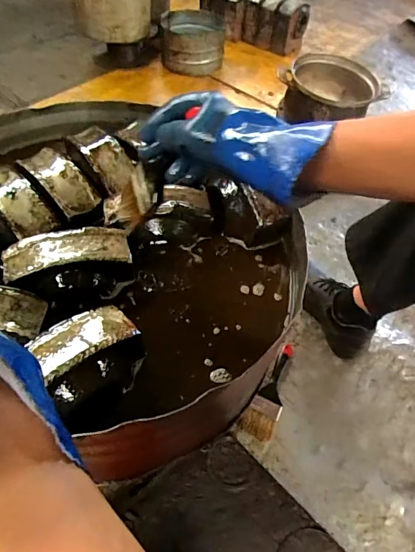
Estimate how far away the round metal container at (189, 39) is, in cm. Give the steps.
Opposite edges: (193, 9), (193, 76)
True span across the line of sight ≈ 28.1 cm
Span in the image = 76 - 9 = 67 px
Focal length ≈ 400 px
Distance = focal length * true span / span in the image = 400 * 28.1 / 67 = 167.8 cm
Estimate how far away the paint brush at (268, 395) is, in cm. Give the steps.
Opposite edges: (292, 346), (240, 431)
True span across the line of sight ≈ 20.0 cm
Span in the image = sqrt((292 - 240)^2 + (431 - 346)^2) = 100 px
Distance = focal length * true span / span in the image = 400 * 20.0 / 100 = 80.0 cm
